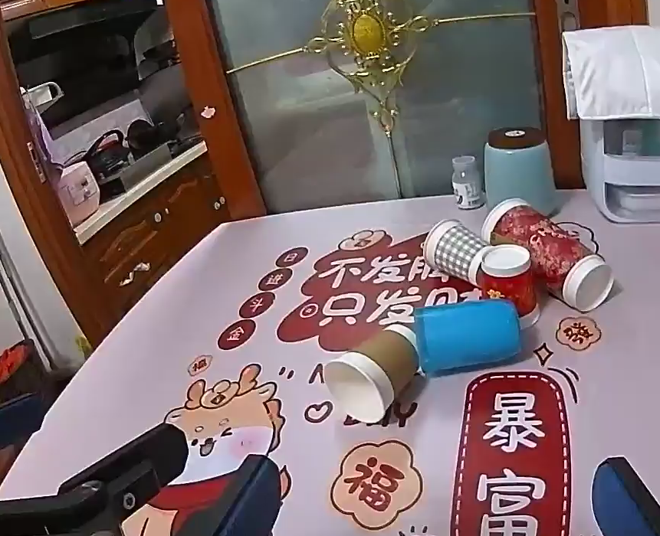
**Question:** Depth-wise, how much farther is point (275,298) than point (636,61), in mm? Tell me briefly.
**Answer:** Something like 208 mm.

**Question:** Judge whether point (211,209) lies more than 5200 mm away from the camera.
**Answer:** no

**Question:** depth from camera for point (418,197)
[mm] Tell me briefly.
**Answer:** Close to 900 mm.

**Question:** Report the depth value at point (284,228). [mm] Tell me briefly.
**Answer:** Approximately 948 mm.

